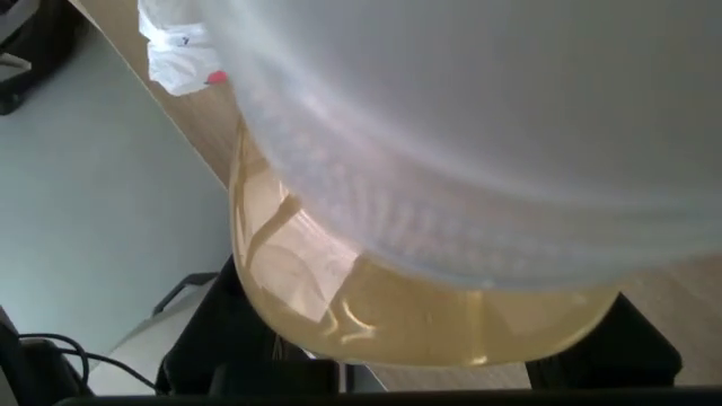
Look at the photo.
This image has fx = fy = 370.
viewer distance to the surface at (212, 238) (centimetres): 119.6
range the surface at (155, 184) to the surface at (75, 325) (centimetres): 50.8
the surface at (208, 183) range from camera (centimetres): 126.9
